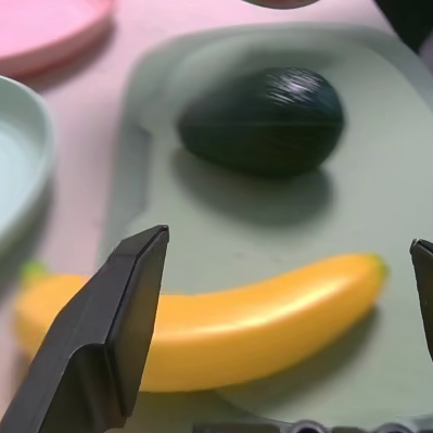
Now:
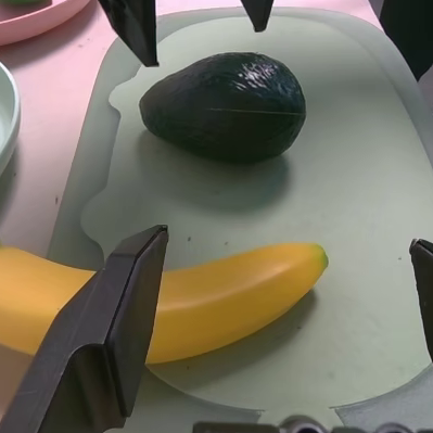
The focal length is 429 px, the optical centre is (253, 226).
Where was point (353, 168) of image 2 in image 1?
[393, 177]
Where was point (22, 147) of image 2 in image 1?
[57, 174]
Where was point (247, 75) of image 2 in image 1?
[288, 87]
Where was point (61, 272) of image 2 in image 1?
hidden
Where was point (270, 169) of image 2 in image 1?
[312, 182]
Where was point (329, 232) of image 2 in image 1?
[379, 242]
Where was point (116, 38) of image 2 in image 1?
[137, 61]
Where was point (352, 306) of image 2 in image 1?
[414, 316]
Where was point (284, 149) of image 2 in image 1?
[326, 160]
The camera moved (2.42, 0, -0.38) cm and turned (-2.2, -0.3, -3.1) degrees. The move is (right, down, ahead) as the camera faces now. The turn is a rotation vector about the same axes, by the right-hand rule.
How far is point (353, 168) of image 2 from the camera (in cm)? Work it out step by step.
Match in image 1: (393, 177)
Lens distortion: small
Without the rotation = (393, 177) rotated by (2.2, 0.3, 3.1) degrees = (399, 168)
Disparity in x = 399 - 353 = 46 px
Pixels from centre = 399 - 253 = 146 px
Depth = (focal length * move right - pixels from centre * move ahead) / disparity = (429 * 2.42 - 146 * (-0.38)) / 46 = (1038.18 - (-55.48)) / 46 = 1093.66 / 46 = 23.8 cm
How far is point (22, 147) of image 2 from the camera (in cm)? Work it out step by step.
Match in image 1: (57, 174)
Lens distortion: small
Without the rotation = (57, 174) rotated by (2.2, 0.3, 3.1) degrees = (62, 147)
Disparity in x = 62 - 22 = 40 px
Pixels from centre = 62 - 253 = -191 px
Depth = (focal length * move right - pixels from centre * move ahead) / disparity = (429 * 2.42 - (-191) * (-0.38)) / 40 = (1038.18 - 72.58) / 40 = 965.6 / 40 = 24.1 cm
